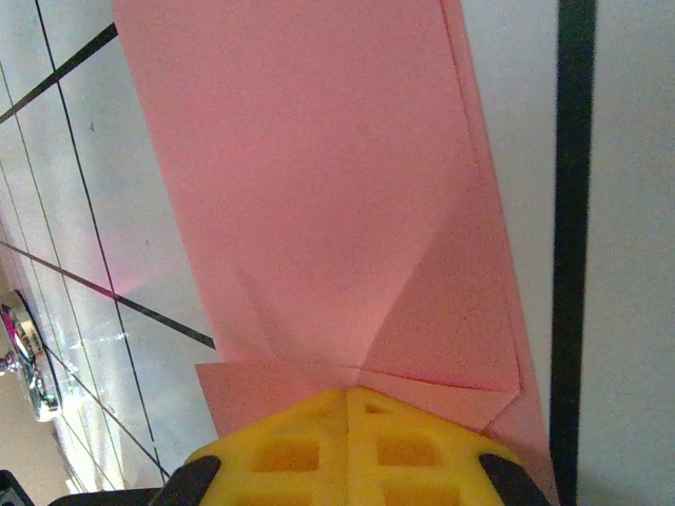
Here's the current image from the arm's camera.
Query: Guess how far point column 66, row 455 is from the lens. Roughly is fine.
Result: About 55 centimeters.
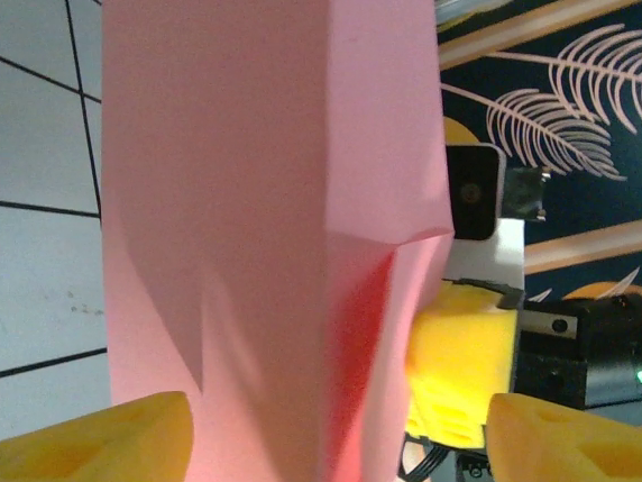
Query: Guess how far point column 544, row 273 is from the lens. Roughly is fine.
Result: About 66 centimeters.
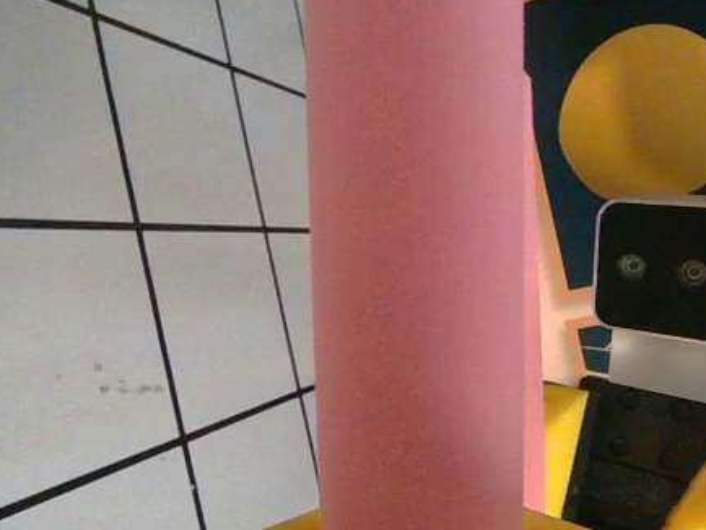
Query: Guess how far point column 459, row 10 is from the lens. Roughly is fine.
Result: About 5 centimeters.
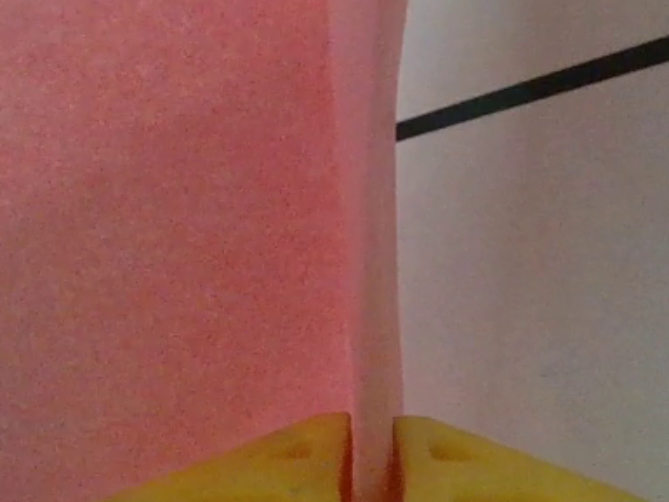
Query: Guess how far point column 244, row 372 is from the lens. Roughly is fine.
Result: About 12 centimeters.
